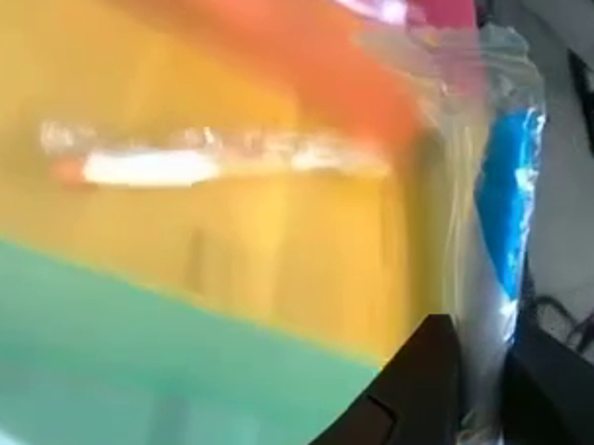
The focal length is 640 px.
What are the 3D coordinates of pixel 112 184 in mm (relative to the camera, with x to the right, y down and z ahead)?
(-74, -16, 282)

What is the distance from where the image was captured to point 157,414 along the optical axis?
0.816 feet

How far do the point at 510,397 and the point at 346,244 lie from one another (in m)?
0.263

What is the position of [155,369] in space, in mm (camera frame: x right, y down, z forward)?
(-48, 52, 235)

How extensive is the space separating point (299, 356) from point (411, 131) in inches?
8.09

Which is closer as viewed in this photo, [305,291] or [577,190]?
[305,291]

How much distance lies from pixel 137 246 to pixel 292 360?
88 millimetres

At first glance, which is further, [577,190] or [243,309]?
[577,190]

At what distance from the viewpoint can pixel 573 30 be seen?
3481 millimetres

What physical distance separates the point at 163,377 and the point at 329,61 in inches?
7.62

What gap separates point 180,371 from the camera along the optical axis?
23.6 centimetres

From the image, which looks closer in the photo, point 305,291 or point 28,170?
point 28,170

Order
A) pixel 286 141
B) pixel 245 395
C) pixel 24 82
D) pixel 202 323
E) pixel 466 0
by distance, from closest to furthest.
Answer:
pixel 202 323 → pixel 245 395 → pixel 24 82 → pixel 286 141 → pixel 466 0

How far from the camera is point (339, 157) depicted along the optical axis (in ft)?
1.190

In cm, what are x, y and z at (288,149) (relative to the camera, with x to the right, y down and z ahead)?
(-0.3, -3.9, 34.4)

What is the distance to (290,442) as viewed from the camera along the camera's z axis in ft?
0.895

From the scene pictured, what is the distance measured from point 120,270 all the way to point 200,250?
3.8 cm

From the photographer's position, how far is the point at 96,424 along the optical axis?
23.6 centimetres

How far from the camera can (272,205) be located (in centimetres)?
32.9

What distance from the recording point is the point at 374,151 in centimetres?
38.3

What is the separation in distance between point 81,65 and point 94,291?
14.7 centimetres

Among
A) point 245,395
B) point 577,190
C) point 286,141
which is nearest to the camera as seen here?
point 245,395

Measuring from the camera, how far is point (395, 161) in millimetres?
395
